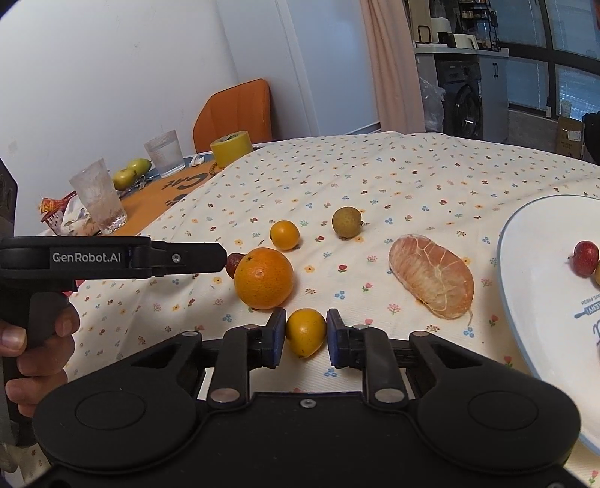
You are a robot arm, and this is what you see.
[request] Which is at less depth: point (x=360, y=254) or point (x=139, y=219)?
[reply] Point (x=360, y=254).
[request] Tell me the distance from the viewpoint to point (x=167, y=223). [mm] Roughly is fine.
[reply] 354 mm.
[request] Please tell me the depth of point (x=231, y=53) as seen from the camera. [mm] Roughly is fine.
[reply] 1055 mm.
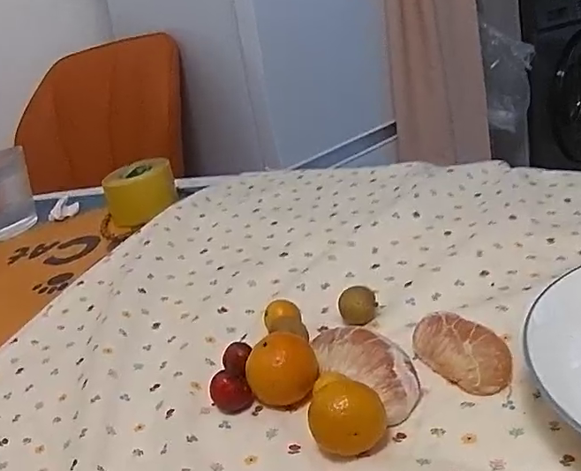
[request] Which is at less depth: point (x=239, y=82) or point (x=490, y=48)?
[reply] Point (x=239, y=82).
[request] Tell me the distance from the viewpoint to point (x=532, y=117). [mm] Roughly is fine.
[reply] 1732 mm.
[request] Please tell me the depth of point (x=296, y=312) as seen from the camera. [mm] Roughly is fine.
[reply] 440 mm.
